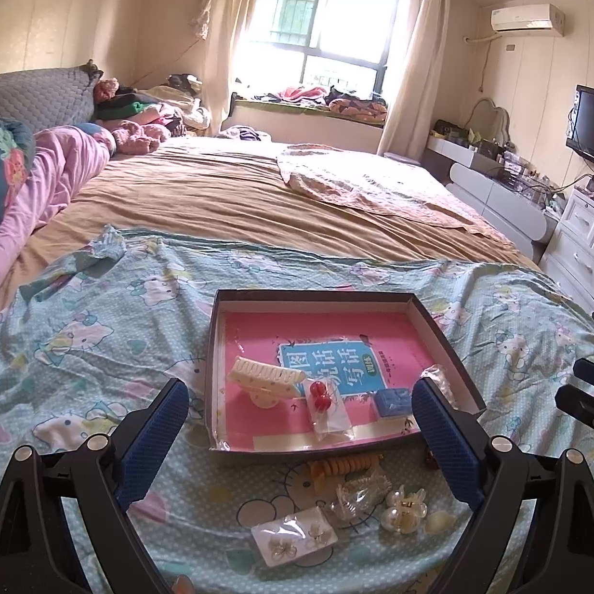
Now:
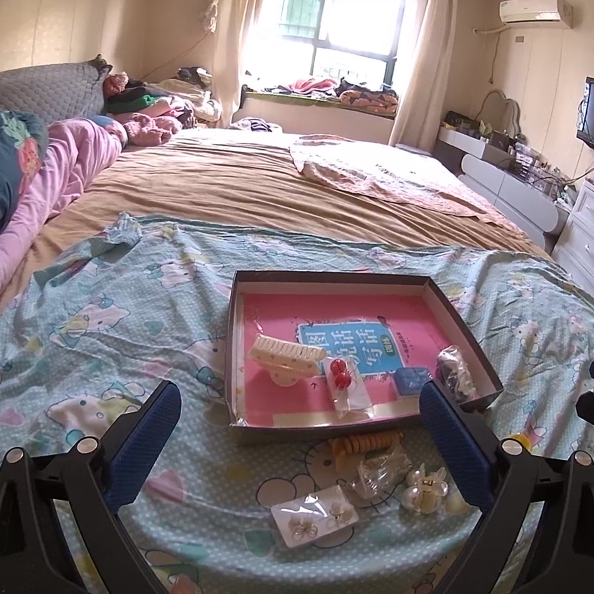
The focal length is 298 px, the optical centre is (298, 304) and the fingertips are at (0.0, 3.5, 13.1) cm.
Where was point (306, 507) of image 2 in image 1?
[285, 528]
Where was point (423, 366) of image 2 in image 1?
[405, 387]
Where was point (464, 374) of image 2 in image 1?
[446, 394]
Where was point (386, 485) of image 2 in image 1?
[365, 506]
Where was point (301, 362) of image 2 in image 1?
[280, 385]
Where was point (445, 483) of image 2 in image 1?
[424, 504]
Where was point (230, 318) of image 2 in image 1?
[211, 338]
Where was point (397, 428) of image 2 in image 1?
[377, 449]
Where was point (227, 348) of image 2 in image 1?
[208, 369]
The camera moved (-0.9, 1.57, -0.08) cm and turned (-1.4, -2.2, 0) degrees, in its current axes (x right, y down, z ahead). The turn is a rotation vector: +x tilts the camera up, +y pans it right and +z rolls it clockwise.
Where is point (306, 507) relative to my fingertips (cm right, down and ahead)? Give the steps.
In image 1: (285, 528)
Lens distortion: too large to triangulate
Depth by eye ≈ 19.6 cm
Right of the camera ≈ 0.6 cm
Down from the camera ≈ 16.2 cm
Offset = (right, down, depth) - fingertips = (0.6, 16.2, 19.6) - (0.0, 3.5, 13.1) = (0.6, 12.7, 6.5) cm
Between the fingers? no
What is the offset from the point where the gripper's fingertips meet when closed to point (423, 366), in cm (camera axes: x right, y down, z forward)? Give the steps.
In image 1: (405, 387)
Lens distortion: small
Without the rotation = (405, 387) rotated by (1.4, 2.2, 0) degrees = (417, 380)
Disparity in y = 380 - 366 = 14 px
Pixels from centre = 380 - 304 = 76 px
Depth = (focal length × move down - pixels from centre × move ahead) / disparity = (298 × 1.57 - 76 × (-0.08)) / 14 = (467.86 - (-6.08)) / 14 = 473.94 / 14 = 33.9 cm
Right of the camera ≈ 15.5 cm
Down from the camera ≈ 7.8 cm
Offset = (right, down, depth) - fingertips = (15.5, 7.8, 33.9) - (0.0, 3.5, 13.1) = (15.5, 4.3, 20.8) cm
Between the fingers? no
